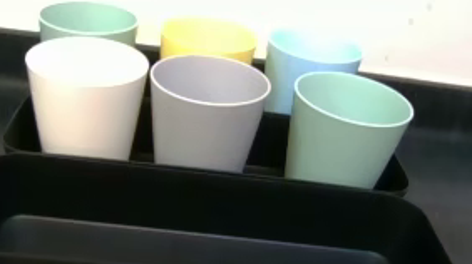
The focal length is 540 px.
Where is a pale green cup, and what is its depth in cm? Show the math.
Location: (328, 152)
Endpoints: (291, 122), (401, 136)
Size in the image = √((401 − 291)² + (136 − 122)²) = 111 px
True size ≈ 6.9 cm
Distance from the camera = focal length × true size ÷ size in the image = 540 × 6.9 ÷ 111 = 33.6 cm
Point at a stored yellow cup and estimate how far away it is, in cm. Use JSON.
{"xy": [194, 35], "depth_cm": 45.1}
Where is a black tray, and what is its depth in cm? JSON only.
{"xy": [91, 236], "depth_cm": 33.6}
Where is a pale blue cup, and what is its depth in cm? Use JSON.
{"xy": [302, 44], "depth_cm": 46.0}
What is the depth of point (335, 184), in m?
0.332
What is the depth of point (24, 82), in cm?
49.5
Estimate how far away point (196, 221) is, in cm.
34.5
